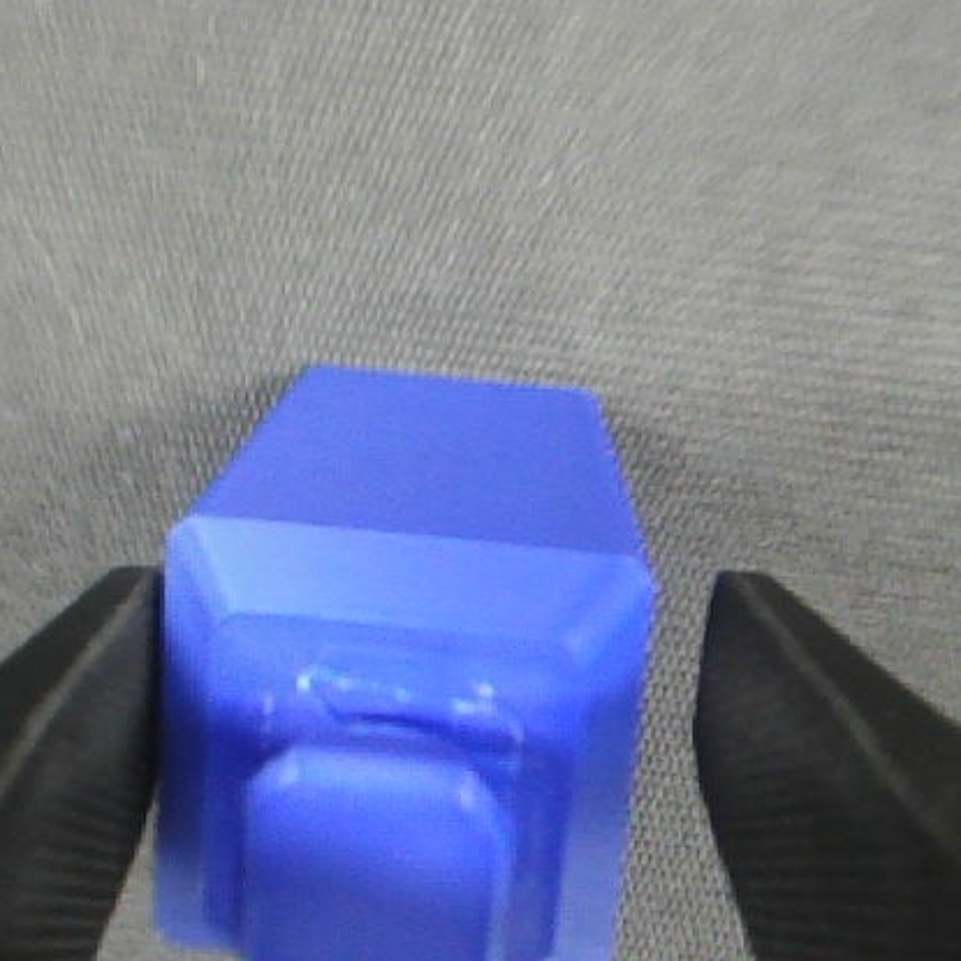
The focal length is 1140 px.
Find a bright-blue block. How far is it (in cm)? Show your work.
Position in the image: (408, 584)
Endpoints: (165, 661), (644, 673)
Apparent size = √((644 − 165)² + (673 − 661)²) = 479 px
Actual size ≈ 4.7 cm
Distance from the camera = focal length × actual size ÷ apparent size = 1140 × 4.7 ÷ 479 = 11.2 cm
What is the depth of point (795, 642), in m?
0.104
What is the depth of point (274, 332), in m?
0.181
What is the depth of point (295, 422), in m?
0.147
